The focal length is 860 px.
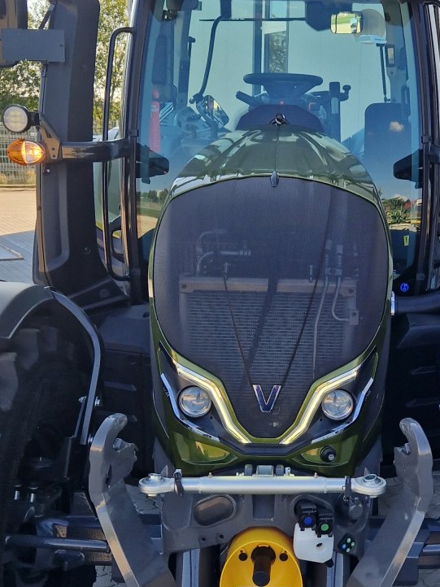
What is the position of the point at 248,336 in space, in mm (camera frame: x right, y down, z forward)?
(72, 107, 2109)

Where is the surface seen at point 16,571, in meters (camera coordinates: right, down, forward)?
(-0.52, 0.72, 2.27)

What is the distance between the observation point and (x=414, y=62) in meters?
3.00

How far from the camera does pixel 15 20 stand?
277 centimetres

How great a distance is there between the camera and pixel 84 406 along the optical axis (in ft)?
8.41

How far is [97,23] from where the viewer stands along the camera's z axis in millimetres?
2990

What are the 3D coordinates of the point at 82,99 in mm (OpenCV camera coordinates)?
(-467, -667, 3013)

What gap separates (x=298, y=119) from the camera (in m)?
2.87

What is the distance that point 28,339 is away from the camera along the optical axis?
7.77 ft

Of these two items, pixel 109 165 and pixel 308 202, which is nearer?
pixel 308 202

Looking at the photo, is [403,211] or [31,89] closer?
[403,211]

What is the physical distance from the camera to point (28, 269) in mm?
10324

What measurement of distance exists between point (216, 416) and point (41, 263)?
3.97 feet

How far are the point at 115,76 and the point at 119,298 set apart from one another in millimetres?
822

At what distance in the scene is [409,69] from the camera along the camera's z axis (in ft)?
9.88

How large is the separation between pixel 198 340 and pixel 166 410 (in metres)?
0.23

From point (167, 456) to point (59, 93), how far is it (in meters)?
1.31

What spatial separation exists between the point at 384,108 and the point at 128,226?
1002 millimetres

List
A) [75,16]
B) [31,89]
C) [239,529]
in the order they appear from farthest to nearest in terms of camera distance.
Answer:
[31,89] → [75,16] → [239,529]

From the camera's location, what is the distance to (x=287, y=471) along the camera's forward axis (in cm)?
201

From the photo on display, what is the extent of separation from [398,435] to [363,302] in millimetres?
779

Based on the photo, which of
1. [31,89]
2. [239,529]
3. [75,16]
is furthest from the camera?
[31,89]

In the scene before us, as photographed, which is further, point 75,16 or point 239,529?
point 75,16
